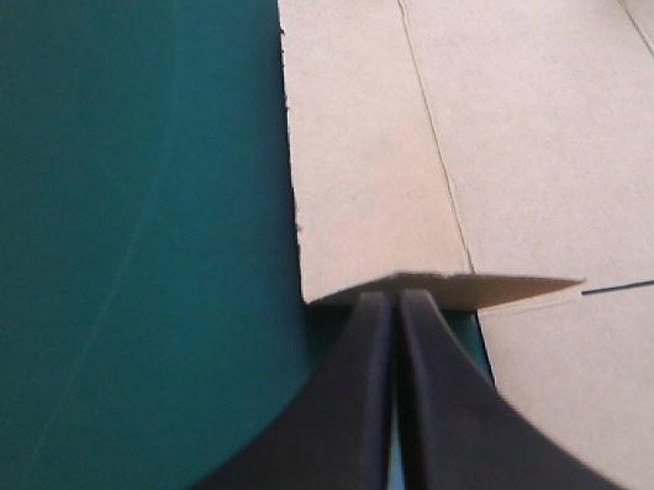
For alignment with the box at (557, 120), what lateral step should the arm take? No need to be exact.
Should be 113 mm right.
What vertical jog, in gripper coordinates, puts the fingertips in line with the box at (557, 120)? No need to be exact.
It's 39 mm down in the gripper's frame.
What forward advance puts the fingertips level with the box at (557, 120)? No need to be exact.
Around 295 mm forward.
